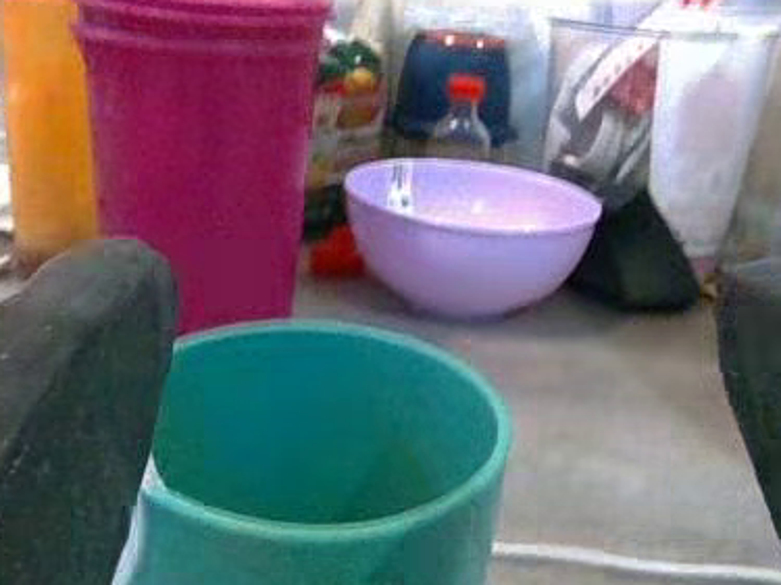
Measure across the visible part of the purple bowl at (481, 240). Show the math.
Actual span ≈ 11.1 cm
Endpoints: (354, 234), (585, 245)
Apparent span = √((585 − 354)² + (245 − 234)²) = 231 px
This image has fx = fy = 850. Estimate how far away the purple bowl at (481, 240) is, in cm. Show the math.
Distance from the camera = focal length × actual span / apparent span = 850 × 11.1 / 231 = 40.8 cm
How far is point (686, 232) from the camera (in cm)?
46.4
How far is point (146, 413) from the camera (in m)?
0.088
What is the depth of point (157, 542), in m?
0.140
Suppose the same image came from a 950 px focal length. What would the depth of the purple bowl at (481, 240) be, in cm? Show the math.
Distance from the camera = focal length × actual span / apparent span = 950 × 11.1 / 231 = 45.6 cm
